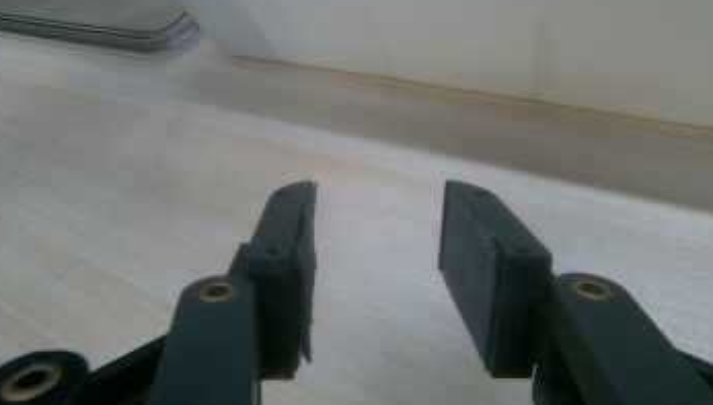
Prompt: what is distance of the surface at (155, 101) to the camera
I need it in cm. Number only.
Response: 23.3

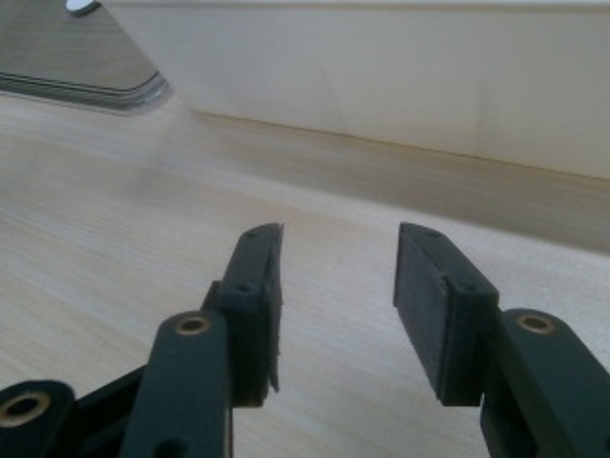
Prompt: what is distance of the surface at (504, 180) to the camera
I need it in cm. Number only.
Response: 16.8

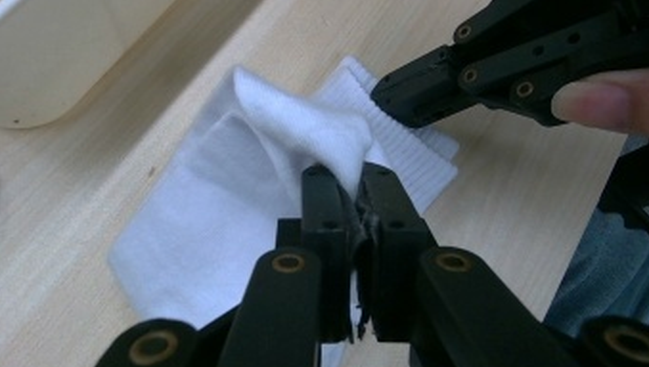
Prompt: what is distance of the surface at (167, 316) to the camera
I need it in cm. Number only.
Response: 16.3

